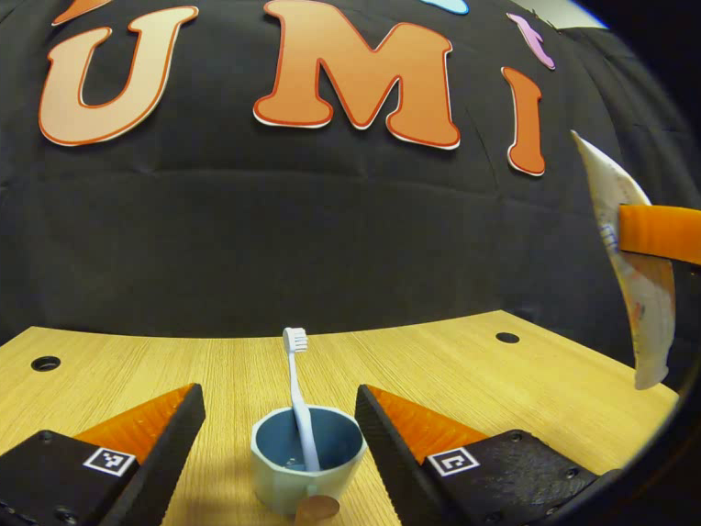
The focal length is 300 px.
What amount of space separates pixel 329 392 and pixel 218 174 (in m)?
0.41

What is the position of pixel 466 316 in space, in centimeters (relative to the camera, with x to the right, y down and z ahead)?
(31.9, 15.7, 73.9)

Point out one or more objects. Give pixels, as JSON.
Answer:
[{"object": "blue-lined cup", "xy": [305, 468]}]

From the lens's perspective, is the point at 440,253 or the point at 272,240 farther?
the point at 440,253

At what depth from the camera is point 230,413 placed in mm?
309

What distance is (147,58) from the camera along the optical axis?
0.28 meters

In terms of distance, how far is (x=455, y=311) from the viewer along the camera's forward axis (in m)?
0.71

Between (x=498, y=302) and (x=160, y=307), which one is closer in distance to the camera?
(x=160, y=307)

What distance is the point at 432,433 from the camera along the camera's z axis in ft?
0.32

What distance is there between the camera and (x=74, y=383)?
0.26 m

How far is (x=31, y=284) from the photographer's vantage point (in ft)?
1.03

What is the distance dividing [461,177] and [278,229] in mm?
412

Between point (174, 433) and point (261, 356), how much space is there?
410mm

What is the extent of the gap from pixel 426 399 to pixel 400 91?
1.946ft

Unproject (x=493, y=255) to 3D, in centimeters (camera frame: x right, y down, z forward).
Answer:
(37.4, -2.1, 69.9)

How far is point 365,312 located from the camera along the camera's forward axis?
1.989 ft

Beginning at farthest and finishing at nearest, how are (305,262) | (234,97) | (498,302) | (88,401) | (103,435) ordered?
(498,302) → (305,262) → (234,97) → (88,401) → (103,435)

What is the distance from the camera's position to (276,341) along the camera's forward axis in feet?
1.75
